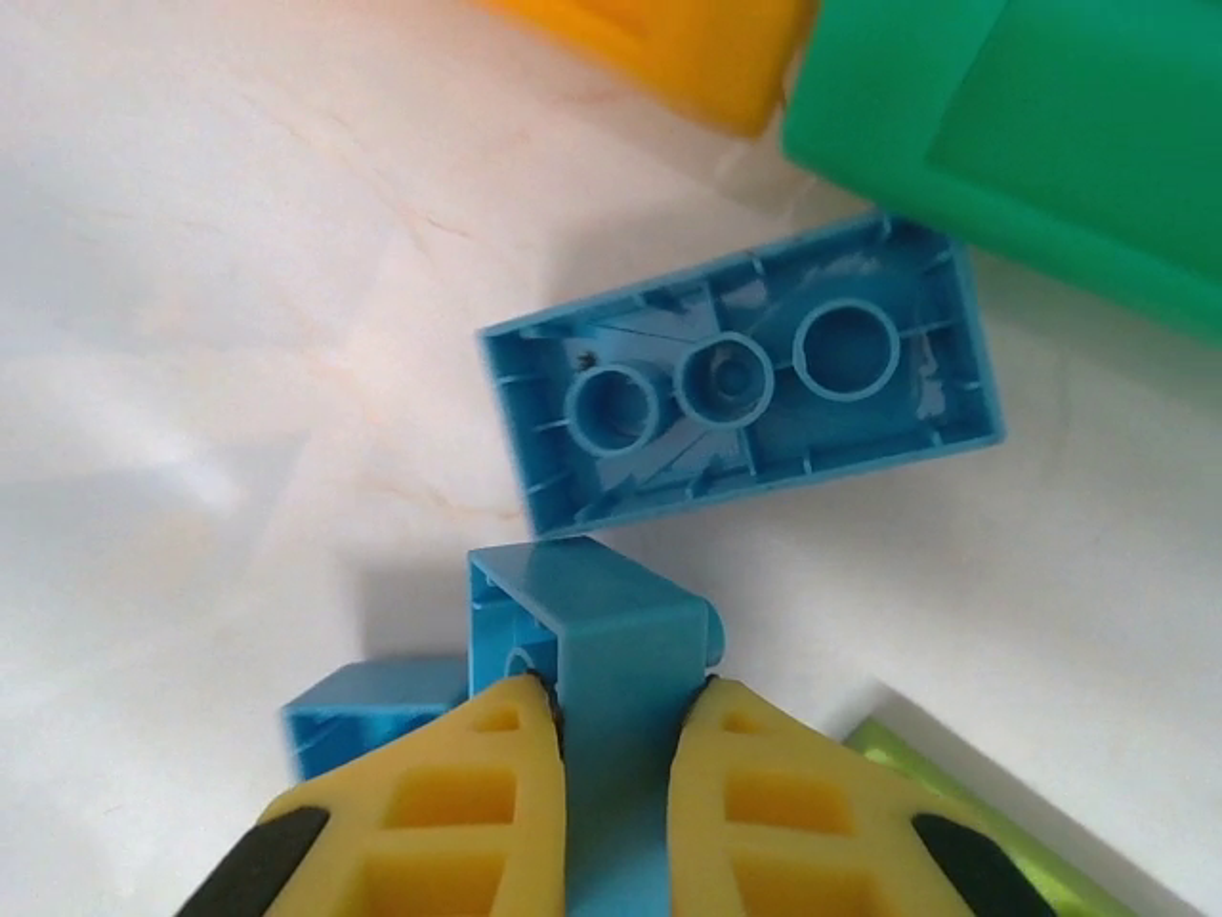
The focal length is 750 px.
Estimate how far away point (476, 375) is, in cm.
13.1
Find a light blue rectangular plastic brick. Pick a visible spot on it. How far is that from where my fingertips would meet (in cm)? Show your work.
Where the fingertips would meet: at (618, 727), depth ≈ 9.4 cm
Light blue rectangular plastic brick: at (812, 358), depth ≈ 9.8 cm
Forward = object depth − fingertip depth = 9.8 − 9.4 = 0.4 cm
Right of the fingertips ≈ 2.5 cm
Down from the fingertips ≈ -4.7 cm
Distance = √(forward² + right² + down²) = √(0.4² + 2.5² + (-4.7)²) = 5.3 cm
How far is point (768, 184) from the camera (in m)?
0.11
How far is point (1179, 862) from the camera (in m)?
0.11
